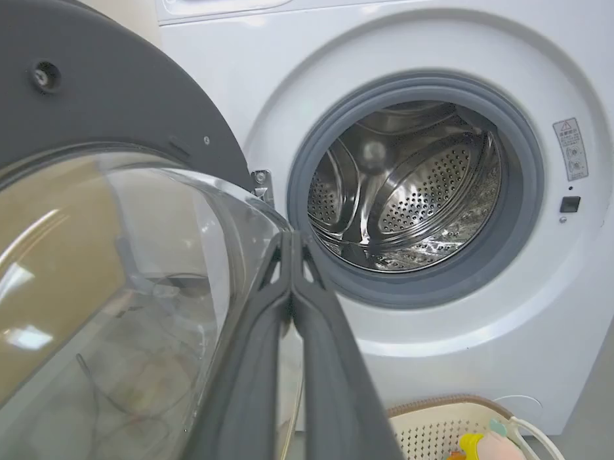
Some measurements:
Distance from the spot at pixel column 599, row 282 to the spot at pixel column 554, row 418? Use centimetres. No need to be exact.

About 29 centimetres

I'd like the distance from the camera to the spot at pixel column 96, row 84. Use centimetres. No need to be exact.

About 18 centimetres

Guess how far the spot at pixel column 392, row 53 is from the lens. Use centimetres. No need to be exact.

About 36 centimetres

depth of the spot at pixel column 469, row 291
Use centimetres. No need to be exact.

About 49 centimetres

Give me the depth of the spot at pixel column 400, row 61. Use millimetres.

About 366 millimetres

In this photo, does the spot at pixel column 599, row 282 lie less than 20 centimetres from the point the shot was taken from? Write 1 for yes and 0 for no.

0

